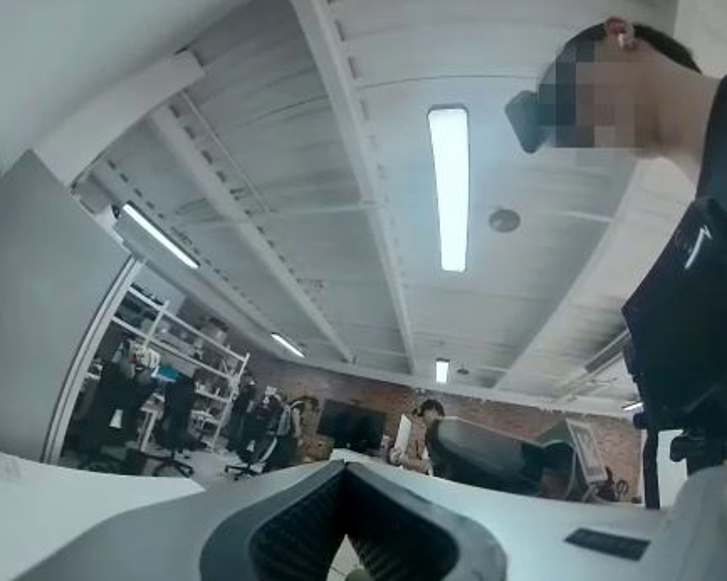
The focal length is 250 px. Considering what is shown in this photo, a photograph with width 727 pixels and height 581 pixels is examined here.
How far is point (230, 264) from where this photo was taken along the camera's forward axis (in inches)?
143.40

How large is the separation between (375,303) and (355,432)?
2.476 m

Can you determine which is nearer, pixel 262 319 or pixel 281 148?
pixel 281 148

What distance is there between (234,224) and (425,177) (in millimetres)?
1796

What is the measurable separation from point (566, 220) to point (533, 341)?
171.5cm

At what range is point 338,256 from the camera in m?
2.879

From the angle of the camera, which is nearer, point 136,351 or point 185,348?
point 136,351

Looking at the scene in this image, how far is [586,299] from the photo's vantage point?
2.230 m

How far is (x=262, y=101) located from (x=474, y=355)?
169.71 inches

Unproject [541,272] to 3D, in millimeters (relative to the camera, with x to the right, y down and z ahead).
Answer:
(1683, -211, 2184)

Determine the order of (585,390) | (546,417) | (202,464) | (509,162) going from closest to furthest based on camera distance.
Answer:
(509,162) → (202,464) → (585,390) → (546,417)

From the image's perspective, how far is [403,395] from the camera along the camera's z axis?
16.202ft

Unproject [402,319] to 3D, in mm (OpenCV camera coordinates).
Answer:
(501, 374, 3260)

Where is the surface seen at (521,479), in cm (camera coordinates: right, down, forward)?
(12.8, 14.4, 15.0)

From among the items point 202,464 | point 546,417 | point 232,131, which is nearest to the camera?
point 232,131

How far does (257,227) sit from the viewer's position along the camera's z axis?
276.6 centimetres

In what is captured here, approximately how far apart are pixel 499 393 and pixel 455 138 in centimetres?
496.7

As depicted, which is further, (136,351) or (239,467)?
(239,467)

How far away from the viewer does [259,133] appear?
1.779 metres

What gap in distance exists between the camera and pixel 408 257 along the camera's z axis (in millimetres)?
2582

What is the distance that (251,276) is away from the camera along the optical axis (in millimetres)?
3806

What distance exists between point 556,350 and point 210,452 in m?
5.822

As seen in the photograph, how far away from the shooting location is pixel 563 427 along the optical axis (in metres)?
0.185
